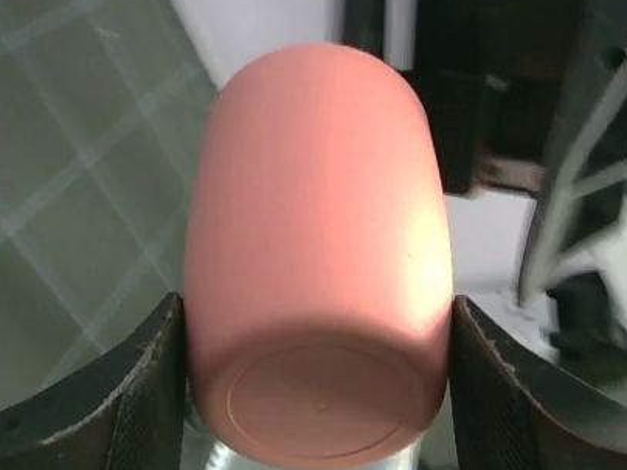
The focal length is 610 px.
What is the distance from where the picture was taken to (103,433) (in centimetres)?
8.3

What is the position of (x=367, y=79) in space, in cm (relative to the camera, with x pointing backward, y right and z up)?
(-15.5, 1.4, 4.0)

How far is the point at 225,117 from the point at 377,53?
0.272 ft

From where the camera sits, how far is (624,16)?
0.601 feet

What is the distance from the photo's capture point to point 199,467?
592 mm

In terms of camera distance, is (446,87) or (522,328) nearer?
(446,87)

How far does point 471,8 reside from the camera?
0.775 feet

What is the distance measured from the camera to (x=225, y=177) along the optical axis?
144mm

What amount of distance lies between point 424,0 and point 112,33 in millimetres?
423

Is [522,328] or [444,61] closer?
[444,61]

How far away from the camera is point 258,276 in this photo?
0.391ft

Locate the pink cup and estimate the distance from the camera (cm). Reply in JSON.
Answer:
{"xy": [311, 244], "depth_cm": 12.1}

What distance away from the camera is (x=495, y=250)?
871 mm

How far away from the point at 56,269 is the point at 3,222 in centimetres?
5.6

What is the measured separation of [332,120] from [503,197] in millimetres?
721

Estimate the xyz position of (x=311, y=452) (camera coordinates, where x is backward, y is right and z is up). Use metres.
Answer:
(-0.137, 0.000, -0.049)

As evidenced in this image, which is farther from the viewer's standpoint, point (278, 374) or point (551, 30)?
point (551, 30)

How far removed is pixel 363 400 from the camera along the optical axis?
0.416ft
